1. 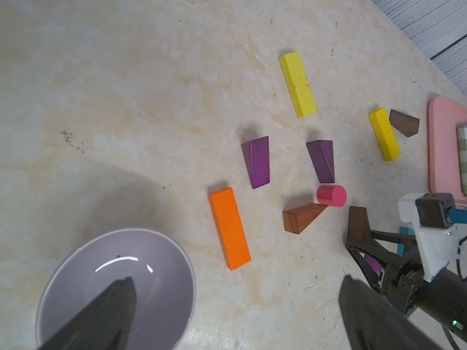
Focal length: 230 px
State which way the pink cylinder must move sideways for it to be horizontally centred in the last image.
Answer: left
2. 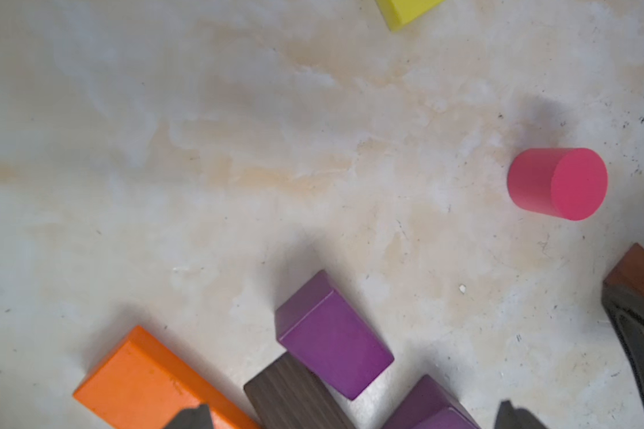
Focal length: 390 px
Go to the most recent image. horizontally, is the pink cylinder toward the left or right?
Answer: right
